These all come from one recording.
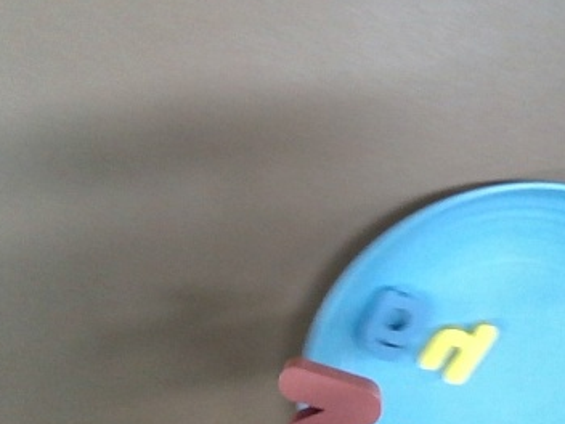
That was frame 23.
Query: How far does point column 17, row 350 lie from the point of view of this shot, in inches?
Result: 11.9 in
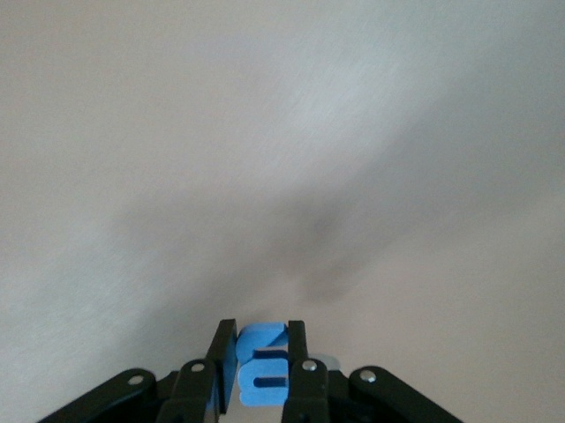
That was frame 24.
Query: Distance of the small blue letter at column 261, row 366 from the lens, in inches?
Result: 5.9 in
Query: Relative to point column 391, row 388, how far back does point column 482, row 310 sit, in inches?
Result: 4.9 in
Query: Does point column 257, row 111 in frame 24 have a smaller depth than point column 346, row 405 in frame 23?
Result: no
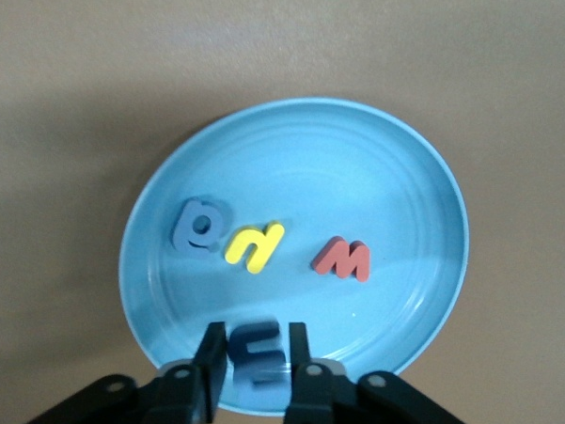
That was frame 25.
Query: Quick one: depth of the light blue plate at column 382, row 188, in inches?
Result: 8.4 in
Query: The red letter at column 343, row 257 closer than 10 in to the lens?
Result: yes
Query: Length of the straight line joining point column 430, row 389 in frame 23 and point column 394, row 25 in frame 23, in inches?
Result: 6.6 in
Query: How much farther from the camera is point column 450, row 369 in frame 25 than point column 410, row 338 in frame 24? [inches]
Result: 2.0 in
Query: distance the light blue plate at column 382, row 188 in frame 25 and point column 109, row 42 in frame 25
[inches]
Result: 6.4 in
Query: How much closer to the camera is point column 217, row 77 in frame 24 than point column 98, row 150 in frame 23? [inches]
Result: 3.0 in
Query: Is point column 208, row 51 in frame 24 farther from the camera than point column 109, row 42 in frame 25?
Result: yes
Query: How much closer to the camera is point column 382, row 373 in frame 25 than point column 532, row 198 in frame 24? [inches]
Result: 4.2 in
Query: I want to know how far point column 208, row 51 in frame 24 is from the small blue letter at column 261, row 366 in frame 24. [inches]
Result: 6.9 in
